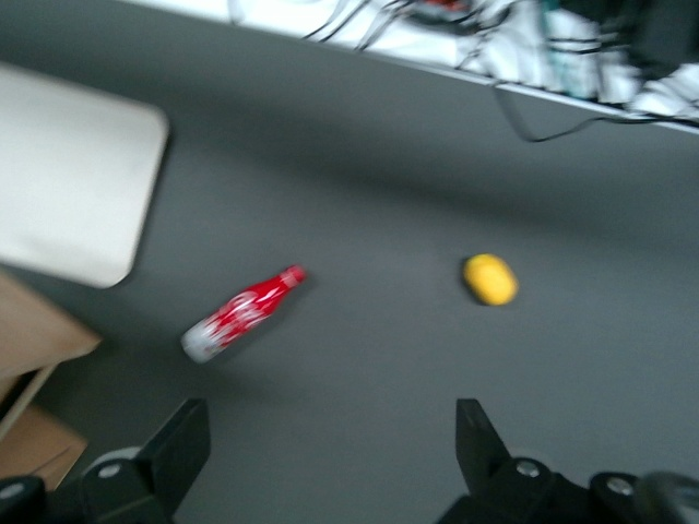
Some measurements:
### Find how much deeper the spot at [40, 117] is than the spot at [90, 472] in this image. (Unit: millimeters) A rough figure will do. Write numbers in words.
five hundred sixteen millimetres

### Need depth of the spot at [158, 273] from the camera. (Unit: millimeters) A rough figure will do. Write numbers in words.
six hundred twenty-eight millimetres

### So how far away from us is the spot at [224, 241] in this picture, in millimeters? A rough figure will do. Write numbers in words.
six hundred thirty millimetres

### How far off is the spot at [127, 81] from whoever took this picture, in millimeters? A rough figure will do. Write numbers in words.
six hundred nineteen millimetres

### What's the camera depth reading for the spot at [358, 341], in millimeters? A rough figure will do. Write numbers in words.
six hundred thirty-nine millimetres

